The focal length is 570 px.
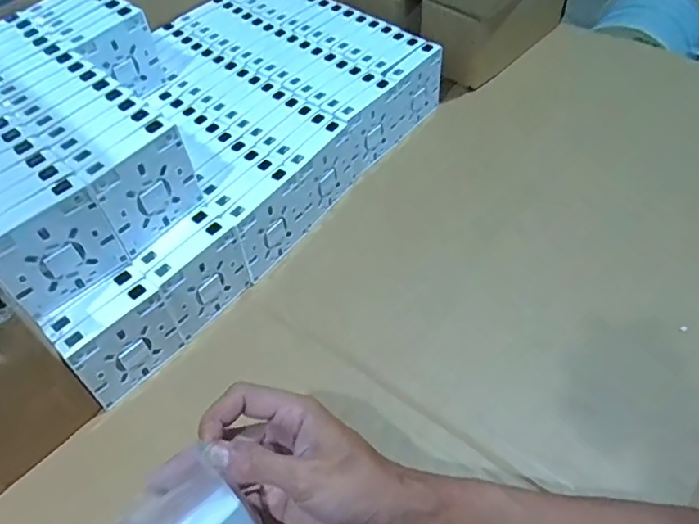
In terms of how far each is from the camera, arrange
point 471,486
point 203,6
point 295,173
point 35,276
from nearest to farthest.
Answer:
point 471,486
point 35,276
point 295,173
point 203,6

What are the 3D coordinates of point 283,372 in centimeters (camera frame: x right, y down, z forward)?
(-5.9, 9.9, 51.0)

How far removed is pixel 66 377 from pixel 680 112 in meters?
0.944

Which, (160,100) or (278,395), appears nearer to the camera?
(278,395)

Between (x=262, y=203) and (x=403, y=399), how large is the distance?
219mm

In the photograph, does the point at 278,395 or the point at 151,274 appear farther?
the point at 151,274

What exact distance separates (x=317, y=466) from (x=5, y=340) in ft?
0.732

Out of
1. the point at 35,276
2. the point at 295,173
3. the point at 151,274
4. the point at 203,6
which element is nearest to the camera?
the point at 35,276

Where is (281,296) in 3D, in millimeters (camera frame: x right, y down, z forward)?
(-68, 35, 563)

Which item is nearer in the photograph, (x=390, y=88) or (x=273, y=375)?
(x=273, y=375)

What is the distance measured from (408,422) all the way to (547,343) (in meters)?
0.150

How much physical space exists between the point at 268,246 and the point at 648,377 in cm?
36.4

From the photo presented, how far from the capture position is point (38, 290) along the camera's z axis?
433mm

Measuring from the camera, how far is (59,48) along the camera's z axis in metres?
0.537

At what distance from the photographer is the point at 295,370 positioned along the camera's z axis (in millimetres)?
509

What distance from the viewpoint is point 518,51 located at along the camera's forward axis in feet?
2.870

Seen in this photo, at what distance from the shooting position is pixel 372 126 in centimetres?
63.7

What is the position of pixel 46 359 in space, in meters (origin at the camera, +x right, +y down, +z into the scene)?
(-0.220, 0.071, 0.412)

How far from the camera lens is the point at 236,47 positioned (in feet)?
2.254

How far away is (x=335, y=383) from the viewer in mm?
495

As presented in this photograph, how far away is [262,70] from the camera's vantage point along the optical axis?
661mm

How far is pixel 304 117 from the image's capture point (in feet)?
1.977

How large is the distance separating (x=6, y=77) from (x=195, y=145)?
0.172 metres
